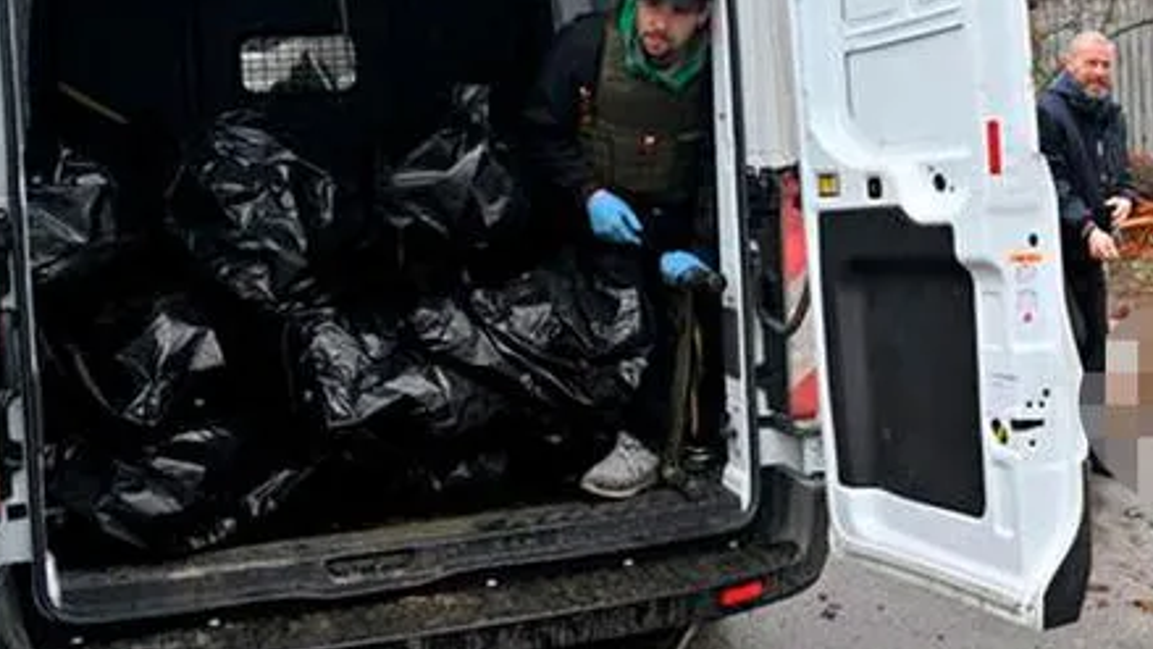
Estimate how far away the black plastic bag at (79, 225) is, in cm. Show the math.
Endpoints: (70, 147), (70, 281)
True span: about 33.2 cm
Apparent span = 281 - 147 = 134 px
Focal length: about 1470 px
Depth = focal length * true span / apparent span = 1470 * 33.2 / 134 = 364.2 cm
